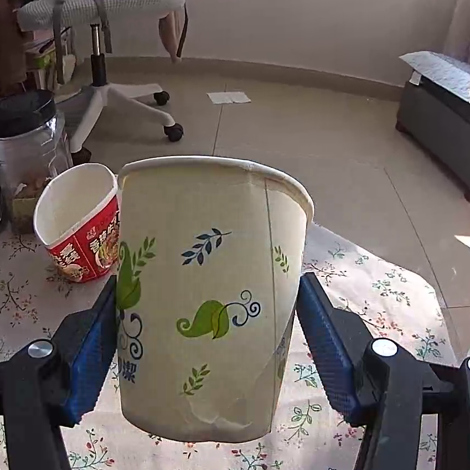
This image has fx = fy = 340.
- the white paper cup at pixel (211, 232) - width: 5.3 cm
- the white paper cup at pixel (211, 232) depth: 9.1 cm
